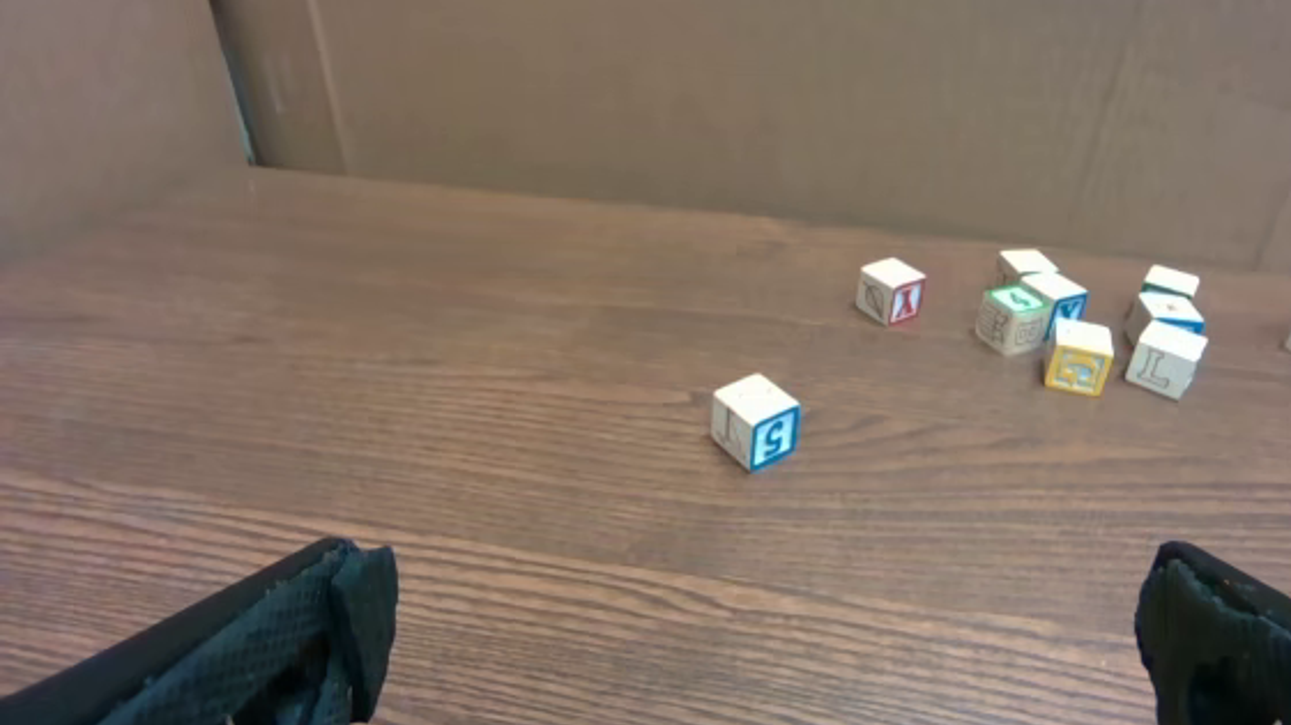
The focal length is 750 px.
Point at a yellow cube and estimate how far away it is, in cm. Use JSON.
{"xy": [1082, 344], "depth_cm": 41.5}
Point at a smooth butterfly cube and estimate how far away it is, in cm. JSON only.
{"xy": [753, 410], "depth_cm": 34.9}
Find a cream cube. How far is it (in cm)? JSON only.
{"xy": [1167, 348], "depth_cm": 41.8}
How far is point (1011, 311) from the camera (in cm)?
44.5
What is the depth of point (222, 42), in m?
0.681
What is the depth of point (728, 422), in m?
0.355
